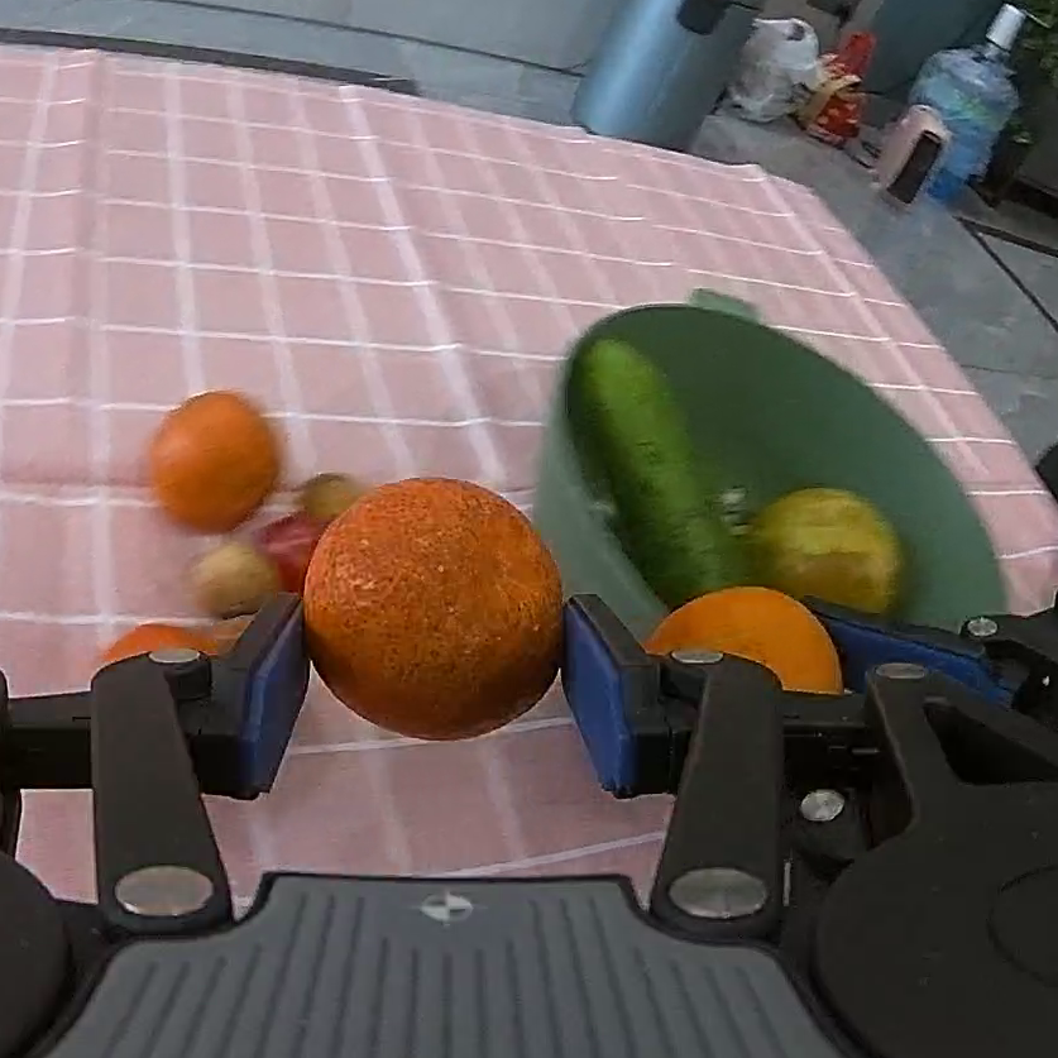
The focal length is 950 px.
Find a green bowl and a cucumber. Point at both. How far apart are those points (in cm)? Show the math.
Green bowl: at (772, 412), depth ≈ 38.9 cm
Cucumber: at (675, 532), depth ≈ 30.4 cm
Gap in the image plane ≈ 7.5 cm
Depth gap = 38.9 − 30.4 = 8.5 cm
Straight-line distance = √(gap in the image plane² + depth gap²) = √(7.5² + 8.5²) = 11.3 cm
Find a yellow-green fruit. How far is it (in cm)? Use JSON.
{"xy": [822, 544], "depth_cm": 33.1}
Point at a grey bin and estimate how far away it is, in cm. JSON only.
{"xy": [675, 42], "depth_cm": 152.0}
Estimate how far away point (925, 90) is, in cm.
214.0
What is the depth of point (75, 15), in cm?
142.2
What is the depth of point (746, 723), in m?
0.084
